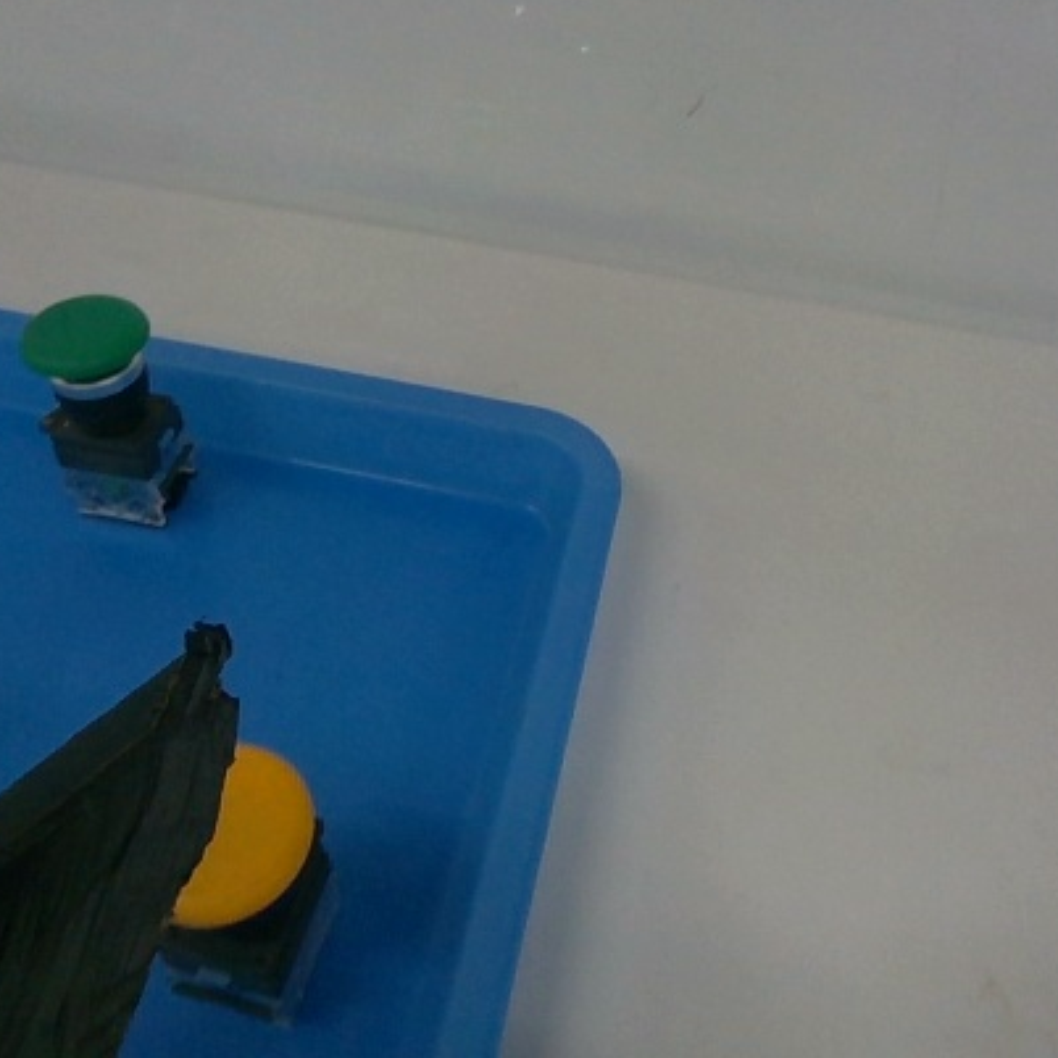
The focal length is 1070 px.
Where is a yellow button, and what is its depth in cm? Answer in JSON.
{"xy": [267, 819], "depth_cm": 21.6}
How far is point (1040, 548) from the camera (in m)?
0.388
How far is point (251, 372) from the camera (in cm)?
37.5
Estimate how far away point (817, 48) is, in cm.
46.0
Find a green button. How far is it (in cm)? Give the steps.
Pixel: (80, 340)
Endpoints: (22, 339), (146, 339)
Apparent size = 146 − 22 = 124 px
Real size ≈ 3.7 cm
Depth = focal length × real size / apparent size = 1070 × 3.7 / 124 = 31.9 cm
